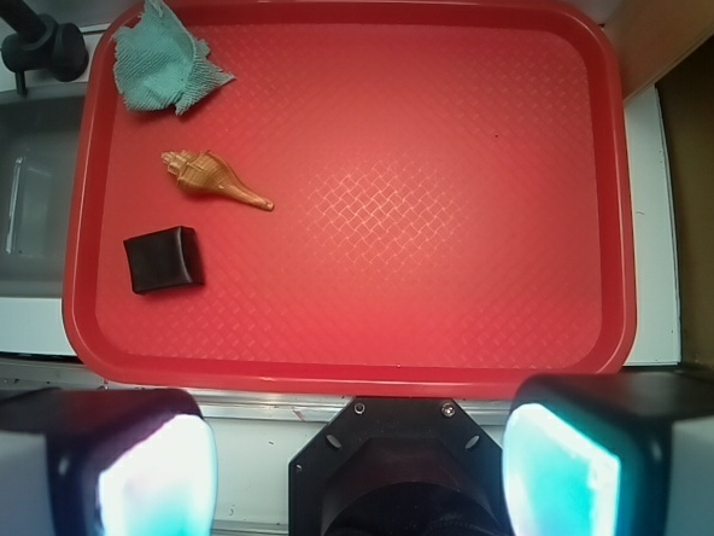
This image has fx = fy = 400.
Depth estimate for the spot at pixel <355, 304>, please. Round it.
29 cm.

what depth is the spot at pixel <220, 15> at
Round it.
31 cm.

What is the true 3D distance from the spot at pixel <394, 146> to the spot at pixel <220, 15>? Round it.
18 cm.

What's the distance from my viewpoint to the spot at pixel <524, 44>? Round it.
32 cm.

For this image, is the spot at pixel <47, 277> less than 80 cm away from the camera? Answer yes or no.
Yes.

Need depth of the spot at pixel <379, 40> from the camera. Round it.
32 cm.

